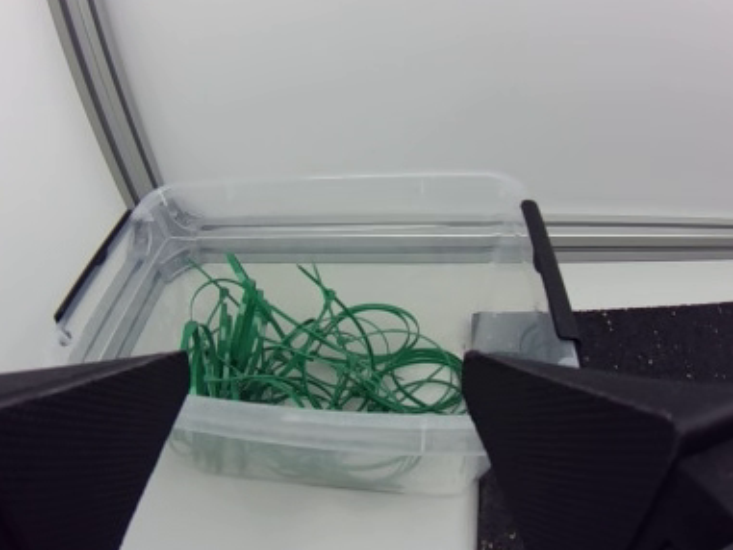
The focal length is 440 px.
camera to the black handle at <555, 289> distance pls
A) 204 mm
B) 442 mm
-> A)
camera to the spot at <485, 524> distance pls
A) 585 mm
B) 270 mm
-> B)
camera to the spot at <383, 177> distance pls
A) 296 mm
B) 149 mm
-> A)
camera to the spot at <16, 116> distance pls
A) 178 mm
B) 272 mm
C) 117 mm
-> B)
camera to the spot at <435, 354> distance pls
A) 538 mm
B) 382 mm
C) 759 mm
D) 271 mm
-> B)
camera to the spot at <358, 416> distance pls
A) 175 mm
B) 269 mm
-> A)
